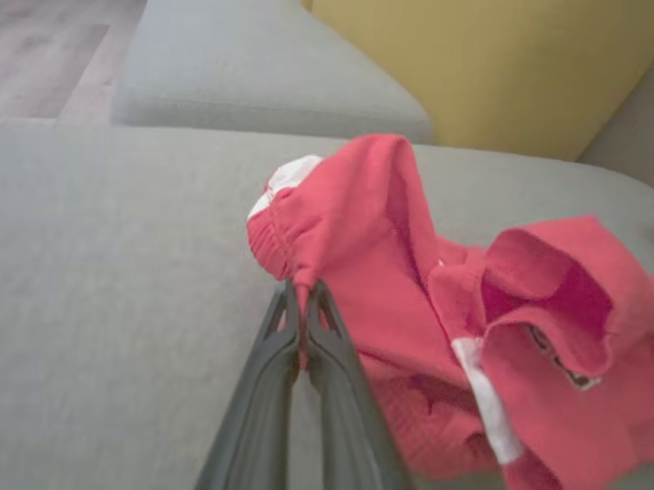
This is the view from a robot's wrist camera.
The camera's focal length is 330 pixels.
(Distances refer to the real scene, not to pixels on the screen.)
distance from the spot at pixel (227,156) to the spot at pixel (356,84):
41.8 cm
farther of the spot at pixel (227,156) and the spot at pixel (356,84):
the spot at pixel (356,84)
distance from camera to the spot at pixel (522,380):
11.9 cm
